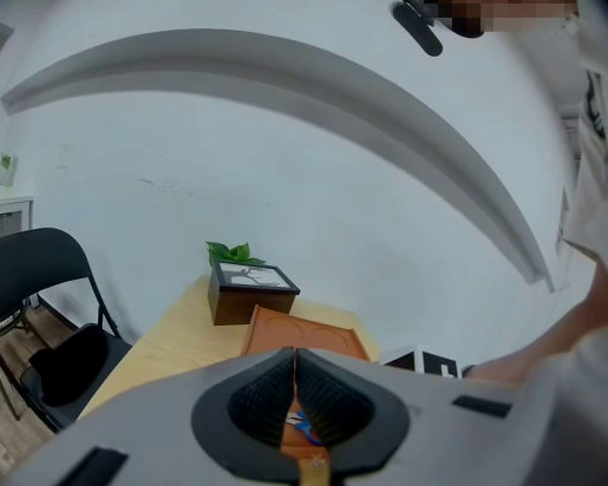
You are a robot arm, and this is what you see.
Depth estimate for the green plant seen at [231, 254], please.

55.0 centimeters

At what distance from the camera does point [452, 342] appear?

83.1 centimeters

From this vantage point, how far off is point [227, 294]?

35.2 centimeters

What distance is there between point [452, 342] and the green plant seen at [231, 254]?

133.6 centimeters

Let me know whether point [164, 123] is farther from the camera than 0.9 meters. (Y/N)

N

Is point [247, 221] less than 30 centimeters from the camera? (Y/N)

N

